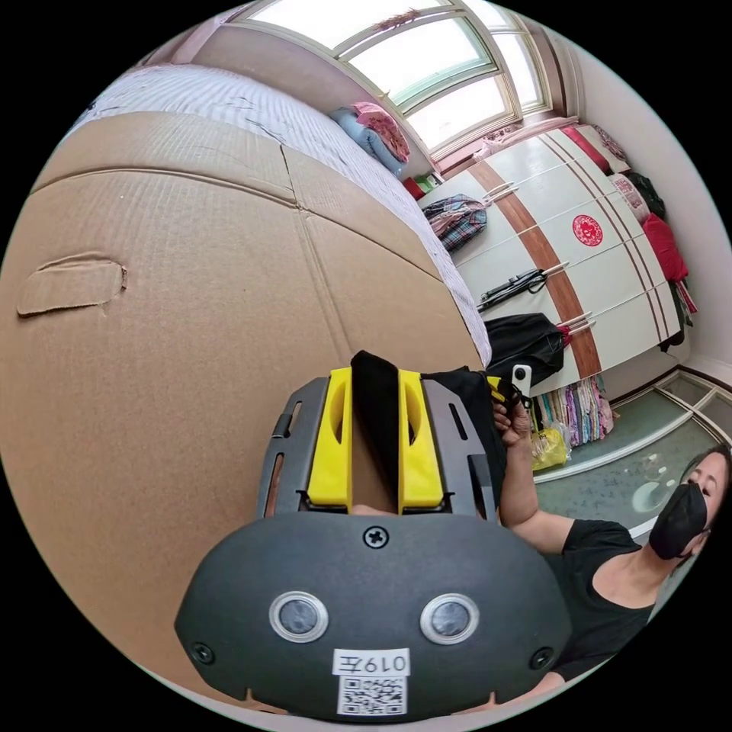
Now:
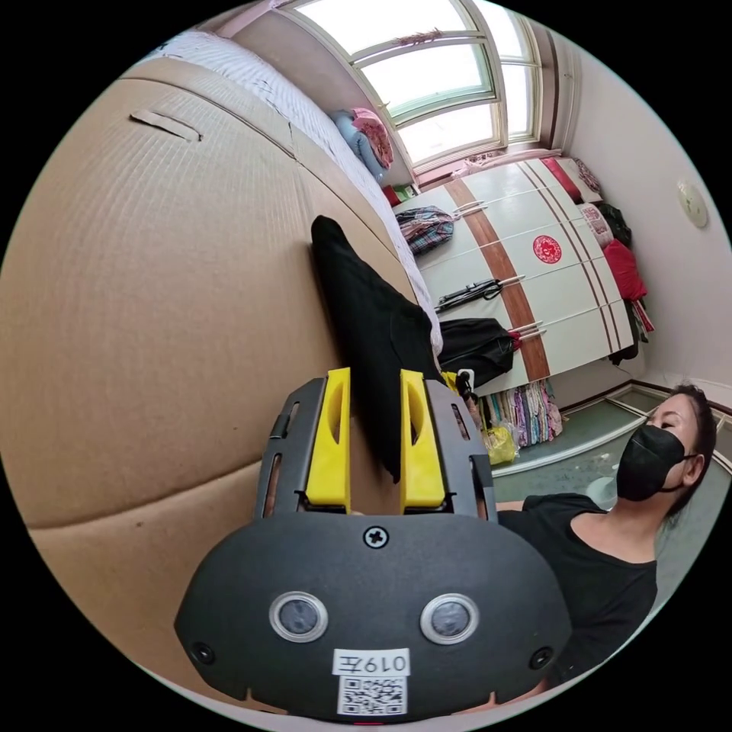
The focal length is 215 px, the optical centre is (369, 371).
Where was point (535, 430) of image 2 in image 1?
[587, 429]
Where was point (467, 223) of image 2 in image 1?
[499, 209]
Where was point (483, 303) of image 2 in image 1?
[528, 296]
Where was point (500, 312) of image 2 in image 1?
[547, 305]
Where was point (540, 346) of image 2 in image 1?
[591, 340]
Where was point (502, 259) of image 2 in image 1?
[543, 246]
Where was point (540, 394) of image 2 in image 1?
[592, 390]
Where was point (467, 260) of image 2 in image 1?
[507, 250]
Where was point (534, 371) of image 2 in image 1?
[586, 368]
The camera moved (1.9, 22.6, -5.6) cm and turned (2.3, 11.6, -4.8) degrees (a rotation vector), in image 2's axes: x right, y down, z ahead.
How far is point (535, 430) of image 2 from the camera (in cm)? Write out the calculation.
Same point in image 1: (587, 429)
Lens distortion: too large to triangulate
Depth by eye: about 230.0 cm
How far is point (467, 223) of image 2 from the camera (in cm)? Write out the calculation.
Same point in image 1: (499, 209)
Lens distortion: too large to triangulate
Depth by eye: about 241.0 cm
